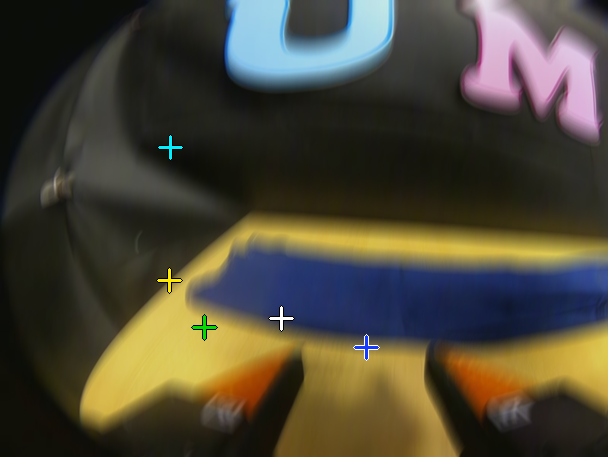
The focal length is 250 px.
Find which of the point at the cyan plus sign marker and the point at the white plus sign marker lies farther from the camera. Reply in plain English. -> The point at the cyan plus sign marker.
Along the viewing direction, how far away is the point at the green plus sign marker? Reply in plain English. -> It's 11.0 inches away.
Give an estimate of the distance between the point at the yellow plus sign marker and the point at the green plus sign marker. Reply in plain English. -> Estimated: 14.4 inches.
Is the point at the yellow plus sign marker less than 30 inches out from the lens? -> yes
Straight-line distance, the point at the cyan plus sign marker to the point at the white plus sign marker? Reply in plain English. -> approx 19.6 inches
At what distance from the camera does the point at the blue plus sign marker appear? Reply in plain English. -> It's about 9.0 inches away.
